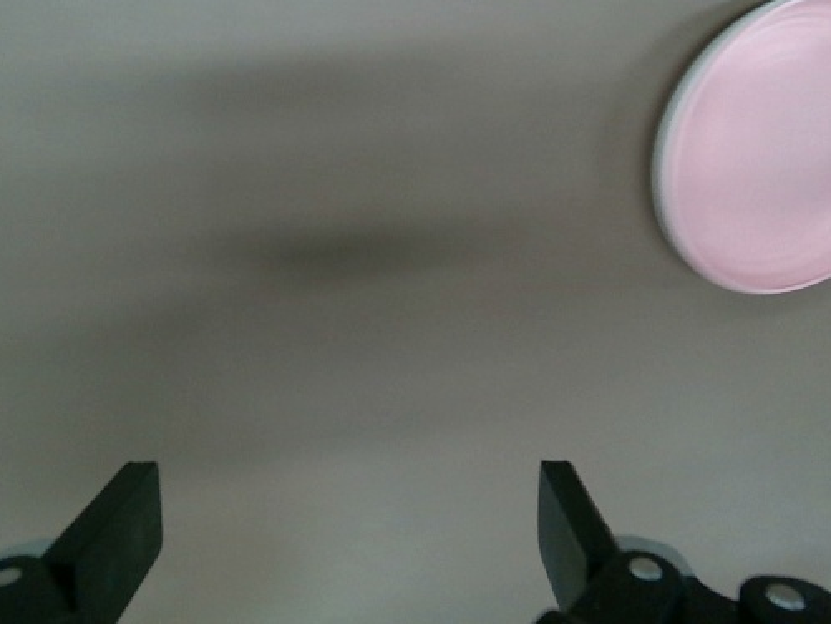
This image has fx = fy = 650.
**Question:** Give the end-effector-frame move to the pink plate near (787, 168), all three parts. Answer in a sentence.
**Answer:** Reaching the pink plate near (787, 168) means the fingers travel 11.0 inches right, 3.2 inches up and 11.1 inches forward.

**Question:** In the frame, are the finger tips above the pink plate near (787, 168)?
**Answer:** No.

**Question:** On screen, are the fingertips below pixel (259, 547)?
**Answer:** No.

